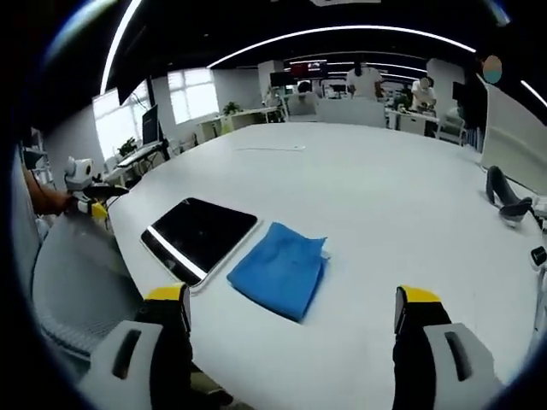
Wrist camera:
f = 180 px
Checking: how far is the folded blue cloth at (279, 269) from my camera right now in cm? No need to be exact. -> The distance from the camera to the folded blue cloth at (279, 269) is 20 centimeters.
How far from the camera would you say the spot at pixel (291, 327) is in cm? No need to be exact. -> Relative to the camera, the spot at pixel (291, 327) sits at a depth of 15 centimeters.
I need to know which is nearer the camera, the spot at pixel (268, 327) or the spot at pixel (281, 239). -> Weighing the spot at pixel (268, 327) against the spot at pixel (281, 239) for camera distance, the nearer is the spot at pixel (268, 327).
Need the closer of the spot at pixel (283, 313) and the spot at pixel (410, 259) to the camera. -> Of the spot at pixel (283, 313) and the spot at pixel (410, 259), the shallower in depth is the spot at pixel (283, 313).
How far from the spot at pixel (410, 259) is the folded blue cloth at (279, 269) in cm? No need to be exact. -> A straight line from the folded blue cloth at (279, 269) to the spot at pixel (410, 259) would be 17 centimeters long.
